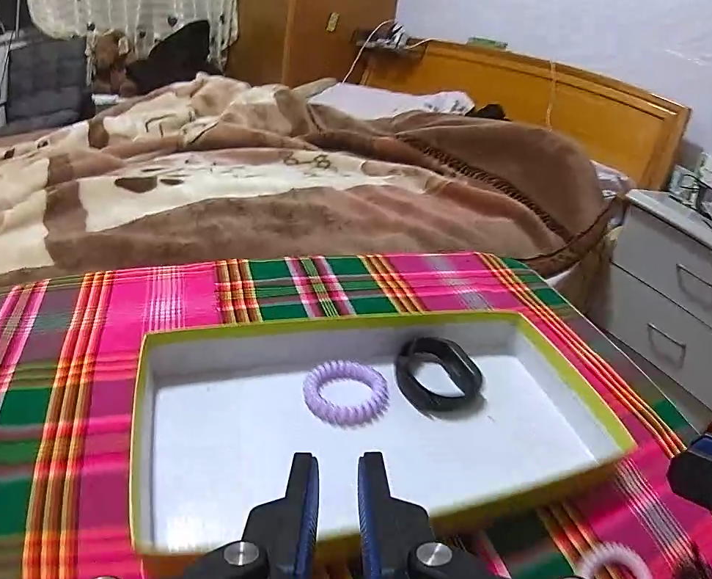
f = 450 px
(1) what is distance between the plaid-covered desk at (4,423) and the white tray at (231,423)
Solution: 0.152 m
(2) For the plaid-covered desk at (4,423) and the point at (61,328), whose distance to the camera is larger?
Solution: The point at (61,328)
(3) So how far is the point at (505,345) from the point at (618,411)?
Solution: 0.110 m
